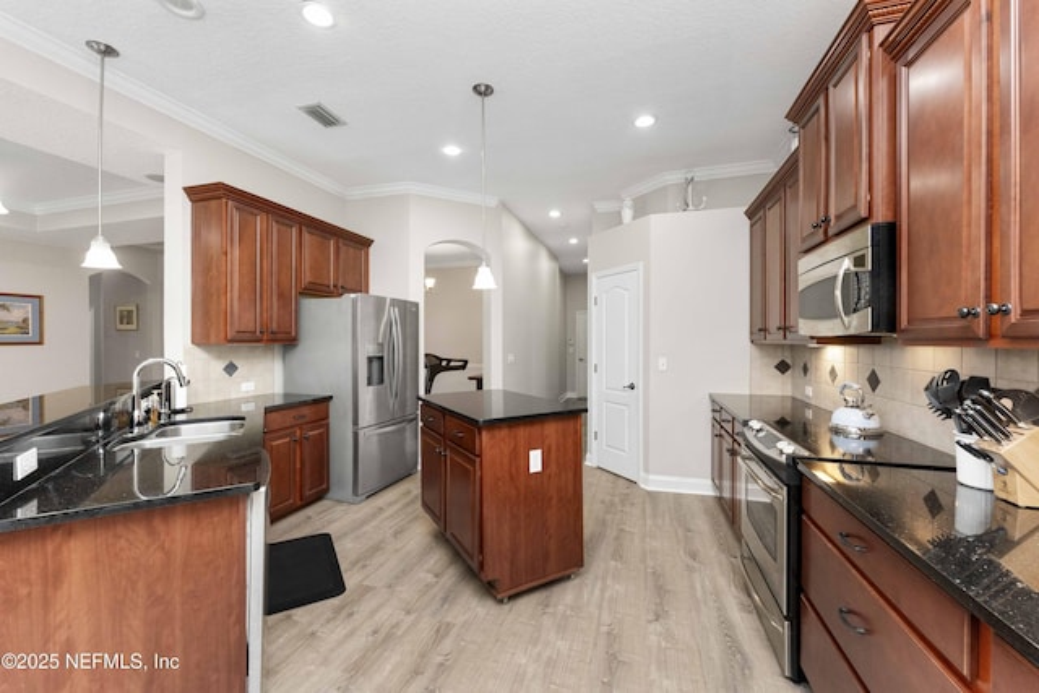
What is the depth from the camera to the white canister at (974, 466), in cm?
140.5
